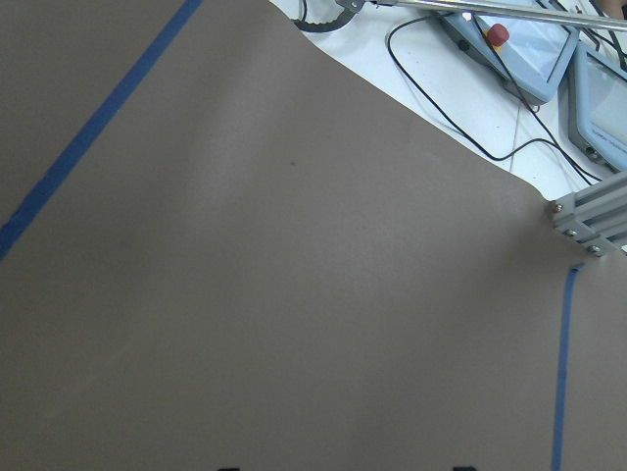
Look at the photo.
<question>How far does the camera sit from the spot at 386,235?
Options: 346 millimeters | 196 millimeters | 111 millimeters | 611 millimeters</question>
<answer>346 millimeters</answer>
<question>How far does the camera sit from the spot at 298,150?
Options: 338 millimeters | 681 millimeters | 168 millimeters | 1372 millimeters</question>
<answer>338 millimeters</answer>
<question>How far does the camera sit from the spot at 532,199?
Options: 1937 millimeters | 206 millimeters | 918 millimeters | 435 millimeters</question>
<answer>435 millimeters</answer>
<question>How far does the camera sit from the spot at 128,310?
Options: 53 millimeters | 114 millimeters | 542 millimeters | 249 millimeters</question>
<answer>249 millimeters</answer>
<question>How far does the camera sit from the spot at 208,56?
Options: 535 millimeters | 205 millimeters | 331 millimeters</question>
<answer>331 millimeters</answer>
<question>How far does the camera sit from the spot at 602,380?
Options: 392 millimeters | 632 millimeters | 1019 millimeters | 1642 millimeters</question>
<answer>392 millimeters</answer>
